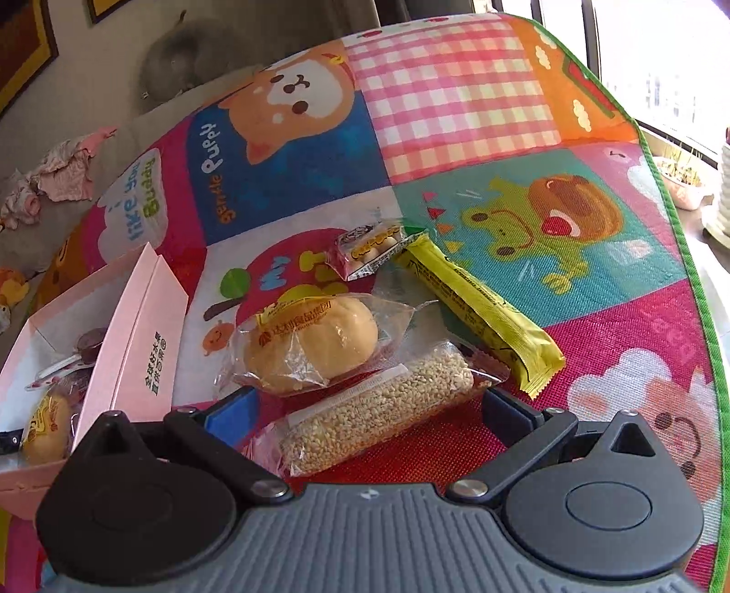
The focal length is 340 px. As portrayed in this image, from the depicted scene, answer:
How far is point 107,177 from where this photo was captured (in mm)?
811

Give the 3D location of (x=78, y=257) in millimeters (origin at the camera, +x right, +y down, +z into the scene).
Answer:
(-393, -69, 332)

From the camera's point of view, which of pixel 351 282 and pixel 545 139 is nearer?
pixel 351 282

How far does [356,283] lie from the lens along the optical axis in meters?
0.239

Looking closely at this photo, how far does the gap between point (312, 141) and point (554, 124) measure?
260 millimetres

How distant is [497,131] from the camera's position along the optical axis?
0.976ft

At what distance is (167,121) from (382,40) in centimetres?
81.9

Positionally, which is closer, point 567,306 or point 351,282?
point 567,306

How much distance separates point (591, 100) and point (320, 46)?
1.106ft

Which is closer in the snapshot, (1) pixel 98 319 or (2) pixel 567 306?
(2) pixel 567 306

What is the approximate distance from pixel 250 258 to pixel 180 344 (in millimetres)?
103

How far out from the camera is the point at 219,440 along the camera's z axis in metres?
0.073

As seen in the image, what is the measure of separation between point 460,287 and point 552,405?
82mm

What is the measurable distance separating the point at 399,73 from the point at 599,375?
32.1 centimetres

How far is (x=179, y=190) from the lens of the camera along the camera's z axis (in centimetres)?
31.6

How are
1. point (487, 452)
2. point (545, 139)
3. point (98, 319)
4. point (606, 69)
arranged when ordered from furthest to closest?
point (606, 69)
point (545, 139)
point (98, 319)
point (487, 452)

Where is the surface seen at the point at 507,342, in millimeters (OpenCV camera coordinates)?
(66, 16, 154)

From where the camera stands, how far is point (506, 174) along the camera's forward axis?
28.5 centimetres

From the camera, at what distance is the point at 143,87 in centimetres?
80.7

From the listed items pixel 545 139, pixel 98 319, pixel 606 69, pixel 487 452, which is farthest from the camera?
pixel 606 69

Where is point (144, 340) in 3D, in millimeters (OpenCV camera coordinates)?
(-147, 21, 189)

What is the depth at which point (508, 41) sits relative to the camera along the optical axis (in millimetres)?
273

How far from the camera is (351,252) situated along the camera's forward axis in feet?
0.730
